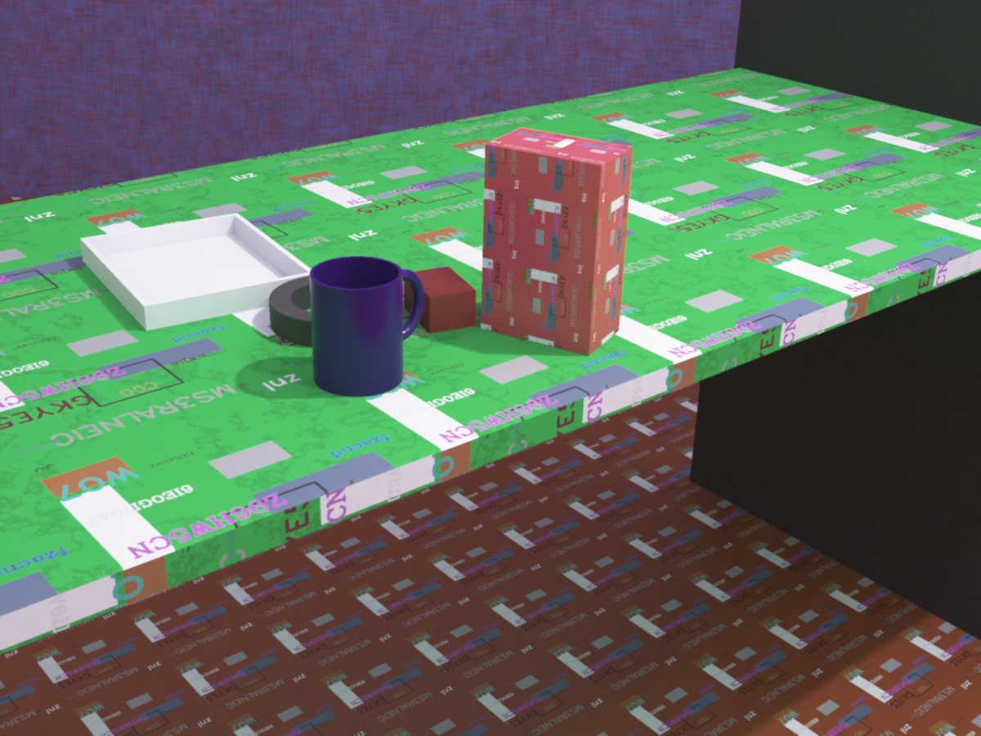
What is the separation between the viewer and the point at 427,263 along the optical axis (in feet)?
4.178

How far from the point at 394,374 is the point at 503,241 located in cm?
15.8

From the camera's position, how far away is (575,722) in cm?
184.7

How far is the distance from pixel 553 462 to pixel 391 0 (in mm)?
1748

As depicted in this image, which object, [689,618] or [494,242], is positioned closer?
[494,242]

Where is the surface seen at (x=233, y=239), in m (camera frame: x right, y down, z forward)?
(-0.265, -0.133, 1.314)

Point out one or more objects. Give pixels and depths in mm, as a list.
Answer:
- tray (190, 269): 1235 mm
- box (554, 238): 1059 mm

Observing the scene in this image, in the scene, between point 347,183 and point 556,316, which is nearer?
point 556,316

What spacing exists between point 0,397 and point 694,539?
5.000ft

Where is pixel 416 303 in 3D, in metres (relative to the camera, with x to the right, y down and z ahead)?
(-0.062, -0.053, 1.061)

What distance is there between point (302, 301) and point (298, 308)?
0.052 metres

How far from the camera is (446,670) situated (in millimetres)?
1945

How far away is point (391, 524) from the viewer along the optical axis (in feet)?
7.570

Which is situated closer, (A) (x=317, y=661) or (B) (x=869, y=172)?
(B) (x=869, y=172)

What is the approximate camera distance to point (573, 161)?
102.4 centimetres

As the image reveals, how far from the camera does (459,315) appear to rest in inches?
44.31

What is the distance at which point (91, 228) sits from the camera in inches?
52.79

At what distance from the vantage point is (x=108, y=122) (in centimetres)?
381.1
